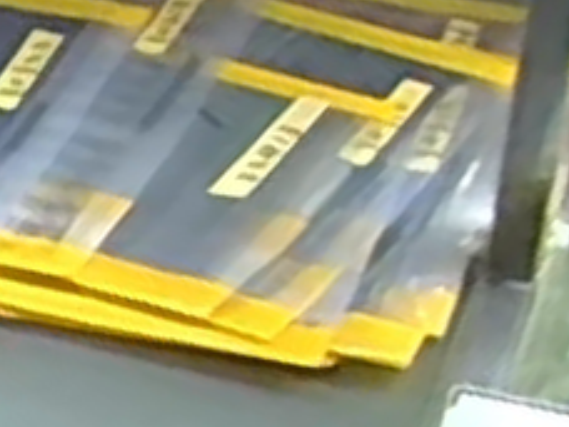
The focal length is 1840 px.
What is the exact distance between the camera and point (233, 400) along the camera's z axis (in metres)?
0.984

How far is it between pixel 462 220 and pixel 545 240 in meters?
0.055

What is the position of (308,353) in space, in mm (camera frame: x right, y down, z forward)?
(12, 73, 959)

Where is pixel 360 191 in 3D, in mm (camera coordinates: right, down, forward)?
(46, -14, 1120)

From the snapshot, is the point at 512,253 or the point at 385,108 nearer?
the point at 512,253

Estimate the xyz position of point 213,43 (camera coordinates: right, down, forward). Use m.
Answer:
(-0.049, -0.117, 1.280)

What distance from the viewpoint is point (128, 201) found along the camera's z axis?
1.082 meters

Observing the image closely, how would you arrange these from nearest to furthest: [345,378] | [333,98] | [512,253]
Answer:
[345,378] < [512,253] < [333,98]

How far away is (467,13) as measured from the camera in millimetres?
1368

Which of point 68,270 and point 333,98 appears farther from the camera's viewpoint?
point 333,98

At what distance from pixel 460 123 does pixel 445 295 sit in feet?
0.668

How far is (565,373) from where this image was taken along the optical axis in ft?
3.249

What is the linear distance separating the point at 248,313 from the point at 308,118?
232 mm

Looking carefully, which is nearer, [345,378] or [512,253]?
[345,378]

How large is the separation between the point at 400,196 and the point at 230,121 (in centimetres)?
14.1

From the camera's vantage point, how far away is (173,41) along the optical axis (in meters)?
1.271

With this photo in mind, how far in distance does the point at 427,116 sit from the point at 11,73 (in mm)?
269

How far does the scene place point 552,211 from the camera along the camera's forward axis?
1.103 metres

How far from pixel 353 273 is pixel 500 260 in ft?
0.300

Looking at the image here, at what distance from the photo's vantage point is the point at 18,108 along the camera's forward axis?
3.802 ft

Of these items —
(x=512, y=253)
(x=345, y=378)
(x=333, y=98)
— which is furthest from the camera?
(x=333, y=98)

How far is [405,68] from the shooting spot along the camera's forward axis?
4.203ft

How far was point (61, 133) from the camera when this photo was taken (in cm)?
113.3
